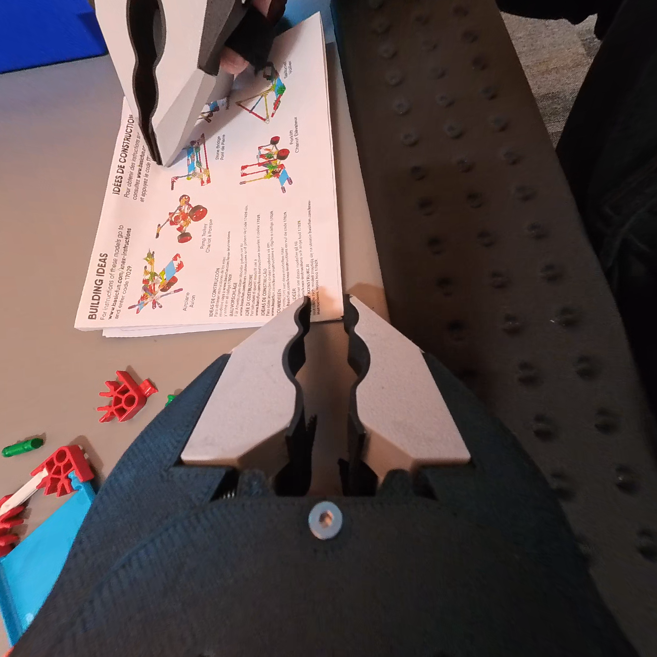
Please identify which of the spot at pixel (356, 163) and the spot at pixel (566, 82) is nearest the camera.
spot at pixel (356, 163)

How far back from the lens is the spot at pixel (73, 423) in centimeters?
15.5

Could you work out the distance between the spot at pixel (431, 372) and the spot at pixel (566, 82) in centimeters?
170.6

